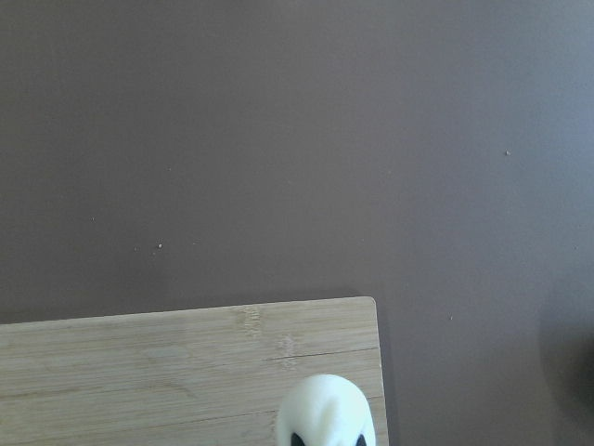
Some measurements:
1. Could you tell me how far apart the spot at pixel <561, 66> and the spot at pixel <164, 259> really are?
37.5 centimeters.
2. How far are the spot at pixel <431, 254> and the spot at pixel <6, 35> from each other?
33.1 centimeters.
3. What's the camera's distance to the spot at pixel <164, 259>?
28.4 centimeters.
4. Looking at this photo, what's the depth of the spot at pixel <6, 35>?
28.3 centimeters.
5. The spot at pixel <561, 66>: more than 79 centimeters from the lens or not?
No.
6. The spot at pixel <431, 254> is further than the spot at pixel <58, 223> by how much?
5.5 centimeters.
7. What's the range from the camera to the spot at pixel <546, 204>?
35.7 centimeters.
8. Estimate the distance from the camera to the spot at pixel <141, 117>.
29.4 centimeters.
